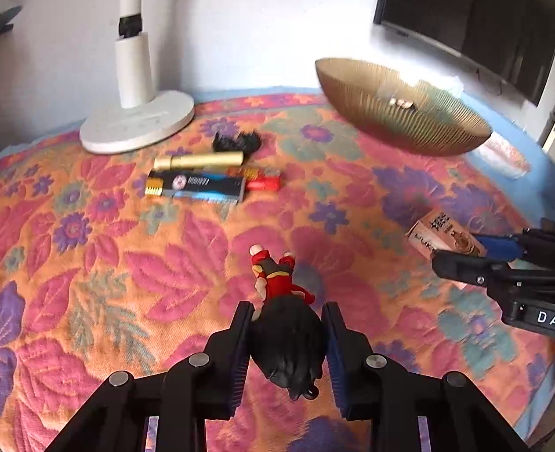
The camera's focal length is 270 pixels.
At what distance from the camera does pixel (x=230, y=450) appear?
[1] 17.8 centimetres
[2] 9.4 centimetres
[2] 9.4 centimetres
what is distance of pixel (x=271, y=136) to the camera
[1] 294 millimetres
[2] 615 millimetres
[1] 294 millimetres
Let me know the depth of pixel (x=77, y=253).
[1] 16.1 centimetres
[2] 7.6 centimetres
[1] 16.1 centimetres
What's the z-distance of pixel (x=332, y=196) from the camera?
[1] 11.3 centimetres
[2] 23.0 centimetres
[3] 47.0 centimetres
[2] 23.0 centimetres
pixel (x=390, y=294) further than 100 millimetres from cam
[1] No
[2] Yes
[2] Yes
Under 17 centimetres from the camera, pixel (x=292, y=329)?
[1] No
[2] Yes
[2] Yes
